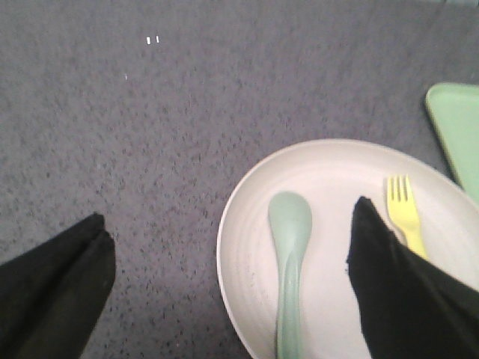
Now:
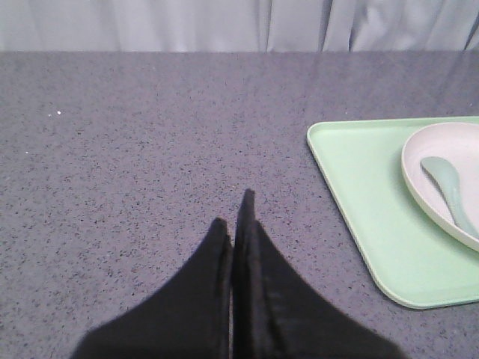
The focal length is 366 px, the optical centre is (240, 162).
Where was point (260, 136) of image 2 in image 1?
[368, 91]
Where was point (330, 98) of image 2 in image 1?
[454, 56]
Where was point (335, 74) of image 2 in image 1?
[462, 29]
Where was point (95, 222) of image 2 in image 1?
[191, 158]
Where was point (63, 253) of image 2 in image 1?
[160, 185]
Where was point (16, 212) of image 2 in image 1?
[116, 136]
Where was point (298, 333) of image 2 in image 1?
on the gripper
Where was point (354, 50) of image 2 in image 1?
out of view
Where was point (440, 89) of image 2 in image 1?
out of view
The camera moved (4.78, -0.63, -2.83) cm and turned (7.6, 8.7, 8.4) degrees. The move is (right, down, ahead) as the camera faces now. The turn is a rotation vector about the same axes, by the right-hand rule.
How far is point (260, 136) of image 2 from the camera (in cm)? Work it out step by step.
Match in image 1: (368, 91)
Lens distortion: small
Without the rotation = (368, 91) rotated by (-7.6, -8.7, -8.4) degrees = (299, 129)
Disparity in x = 299 - 260 = 39 px
Pixels from centre = 299 - 240 = 59 px
Depth = (focal length * move right - pixels from centre * move ahead) / disparity = (366 * 4.78 - 59 * (-2.83)) / 39 = (1749.48 - (-166.97)) / 39 = 1916.45 / 39 = 49.1 cm
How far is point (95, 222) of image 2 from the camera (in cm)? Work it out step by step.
Match in image 1: (191, 158)
Lens distortion: small
Without the rotation = (191, 158) rotated by (-7.6, -8.7, -8.4) degrees = (136, 219)
Disparity in x = 136 - 95 = 41 px
Pixels from centre = 136 - 240 = -104 px
Depth = (focal length * move right - pixels from centre * move ahead) / disparity = (366 * 4.78 - (-104) * (-2.83)) / 41 = (1749.48 - 294.32) / 41 = 1455.16 / 41 = 35.5 cm
